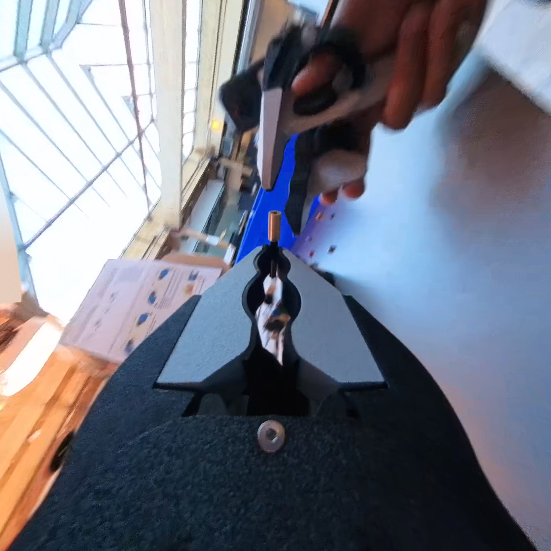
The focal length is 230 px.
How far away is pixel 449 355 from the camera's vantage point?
122mm

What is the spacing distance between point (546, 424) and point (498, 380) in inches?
0.73

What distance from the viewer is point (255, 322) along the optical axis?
85mm

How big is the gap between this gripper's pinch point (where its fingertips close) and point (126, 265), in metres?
0.732

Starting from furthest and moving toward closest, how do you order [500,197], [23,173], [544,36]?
[23,173], [544,36], [500,197]

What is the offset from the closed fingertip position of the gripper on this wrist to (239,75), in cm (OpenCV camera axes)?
(-3.4, -17.0, 6.1)

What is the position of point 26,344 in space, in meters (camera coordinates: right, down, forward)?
(-2.710, 0.749, 2.519)

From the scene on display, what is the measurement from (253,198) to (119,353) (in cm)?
385.4

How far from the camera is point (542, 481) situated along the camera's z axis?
7.9 centimetres

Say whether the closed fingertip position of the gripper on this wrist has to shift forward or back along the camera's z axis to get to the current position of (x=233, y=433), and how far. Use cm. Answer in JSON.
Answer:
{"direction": "back", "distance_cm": 10.3}

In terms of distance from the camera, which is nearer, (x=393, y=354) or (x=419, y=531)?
(x=419, y=531)

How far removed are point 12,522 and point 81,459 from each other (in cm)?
755.3

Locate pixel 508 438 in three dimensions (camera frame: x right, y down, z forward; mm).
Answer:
(91, 64, 91)

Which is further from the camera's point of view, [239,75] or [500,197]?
[239,75]

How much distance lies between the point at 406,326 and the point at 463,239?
0.062 meters

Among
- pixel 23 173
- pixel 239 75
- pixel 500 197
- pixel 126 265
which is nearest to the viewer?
pixel 500 197

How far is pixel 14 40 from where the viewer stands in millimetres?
3945

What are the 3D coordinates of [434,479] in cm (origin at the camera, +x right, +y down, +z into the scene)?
(3.0, 3.9, 4.4)

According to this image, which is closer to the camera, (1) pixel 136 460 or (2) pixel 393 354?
(1) pixel 136 460

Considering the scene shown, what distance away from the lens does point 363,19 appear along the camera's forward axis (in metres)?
0.145

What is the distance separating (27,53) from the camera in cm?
420.0

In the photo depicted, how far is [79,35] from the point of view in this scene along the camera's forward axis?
480.2cm

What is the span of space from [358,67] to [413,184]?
3.76 inches

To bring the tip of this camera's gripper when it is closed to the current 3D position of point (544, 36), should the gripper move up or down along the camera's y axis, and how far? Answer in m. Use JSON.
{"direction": "up", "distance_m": 0.376}

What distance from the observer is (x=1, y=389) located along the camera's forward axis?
2.410m

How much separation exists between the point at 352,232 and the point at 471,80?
145 mm

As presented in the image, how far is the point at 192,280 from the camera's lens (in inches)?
24.80
